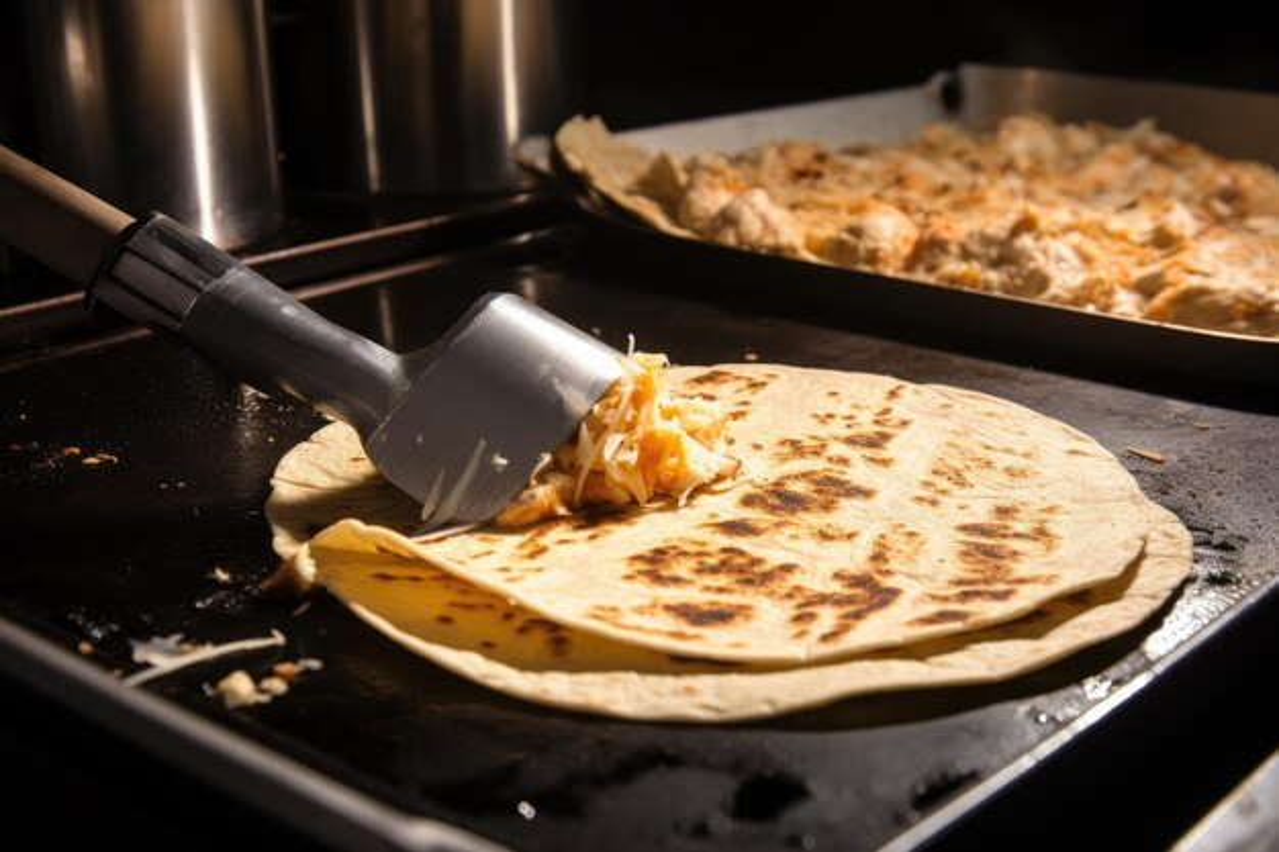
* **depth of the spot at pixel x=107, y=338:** 84.5 centimeters
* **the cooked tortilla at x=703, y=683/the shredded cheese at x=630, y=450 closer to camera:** the cooked tortilla
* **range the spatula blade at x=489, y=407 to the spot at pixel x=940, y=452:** 14.6 centimeters
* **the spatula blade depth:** 66.3 centimeters
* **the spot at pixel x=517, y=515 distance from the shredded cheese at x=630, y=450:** 3.7 centimeters
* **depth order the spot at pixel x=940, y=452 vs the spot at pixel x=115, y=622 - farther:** the spot at pixel x=940, y=452
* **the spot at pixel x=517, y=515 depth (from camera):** 66.3 centimeters
